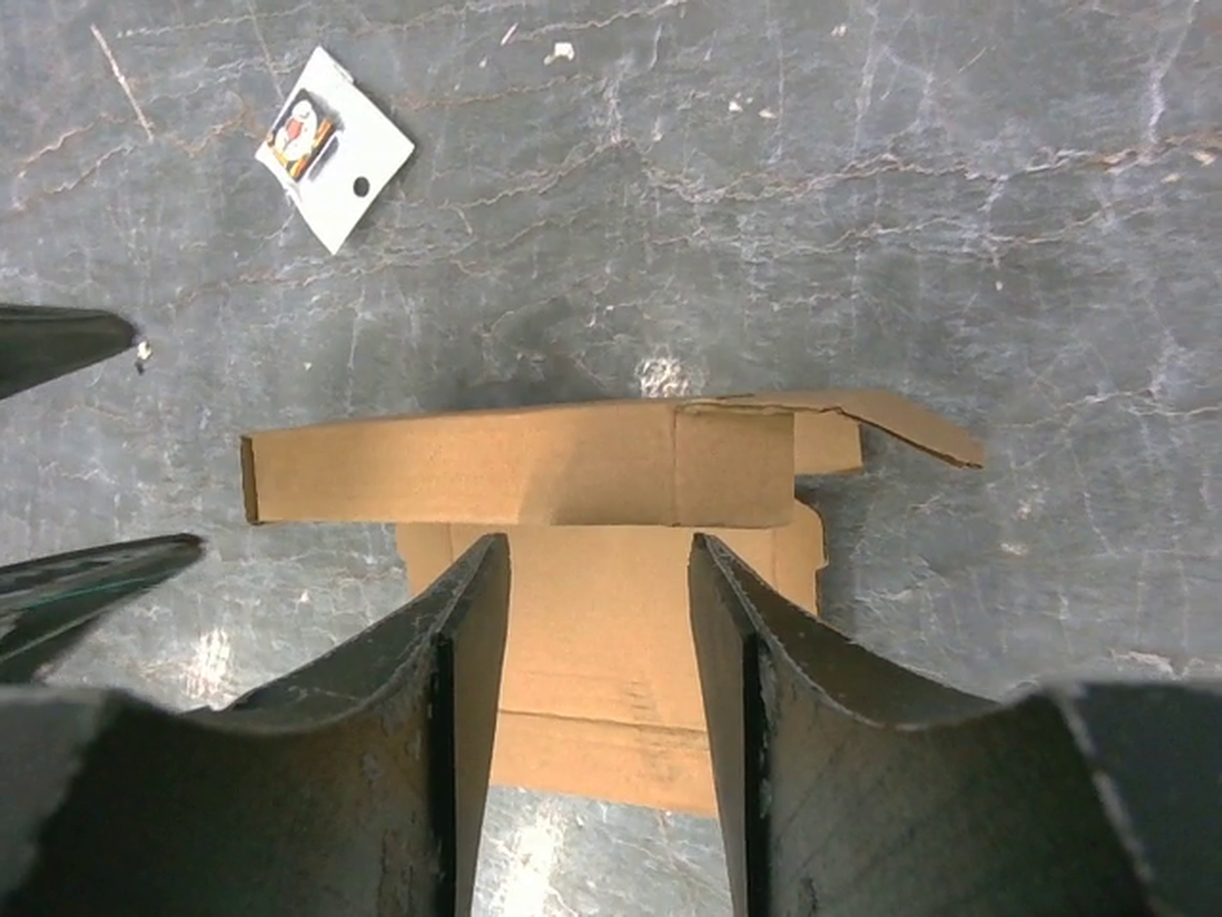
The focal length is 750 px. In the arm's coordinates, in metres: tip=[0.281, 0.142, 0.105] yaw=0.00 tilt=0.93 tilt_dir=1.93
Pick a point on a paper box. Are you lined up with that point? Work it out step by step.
Paper box: pixel (600, 491)
Going straight down, the gripper lands at: (725, 507)
Gap right in the picture ≈ -0.002 m
Gap up in the picture ≈ 0.011 m
Picture right, in the arm's axes = (cos(yaw), sin(yaw)) = (cos(0.00), sin(0.00)) = (1.000, 0.000)
Picture up, in the arm's axes = (-sin(yaw), cos(yaw)) = (0.000, 1.000)
Move = gap right × picture right + gap up × picture up = -0.002 × (1.000, 0.000) + 0.011 × (0.000, 1.000) = (-0.002, 0.011) m
Goal = tip + move = (0.281, 0.142) + (-0.002, 0.011) = (0.279, 0.153) m
Distance to move = √((-0.002)² + 0.011²) = 0.011 m
Lined up (within 0.02 m)? 0.011 < 0.02, so yes
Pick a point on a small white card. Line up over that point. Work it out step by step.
Small white card: pixel (333, 148)
Going straight down, the gripper lands at: (725, 507)
Gap right in the picture ≈ -0.148 m
Gap up in the picture ≈ 0.132 m
Picture right, in the arm's axes = (cos(yaw), sin(yaw)) = (cos(0.00), sin(0.00)) = (1.000, 0.000)
Picture up, in the arm's axes = (-sin(yaw), cos(yaw)) = (0.000, 1.000)
Move = gap right × picture right + gap up × picture up = -0.148 × (1.000, 0.000) + 0.132 × (0.000, 1.000) = (-0.148, 0.132) m
Goal = tip + move = (0.281, 0.142) + (-0.148, 0.132) = (0.133, 0.274) m
Distance to move = √((-0.148)² + 0.132²) = 0.198 m
Lined up to begin with (within 0.02 m)? 0.198 ≥ 0.02, so no
